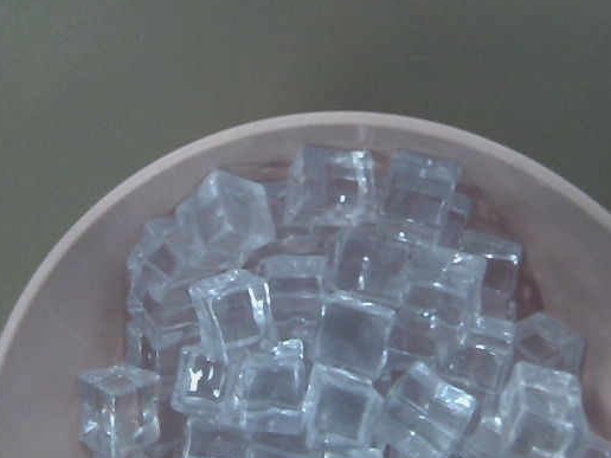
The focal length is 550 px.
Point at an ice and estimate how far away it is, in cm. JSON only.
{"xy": [119, 393], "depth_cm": 18.0}
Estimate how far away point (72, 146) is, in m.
0.255
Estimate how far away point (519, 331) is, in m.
0.193
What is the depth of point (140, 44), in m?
0.254
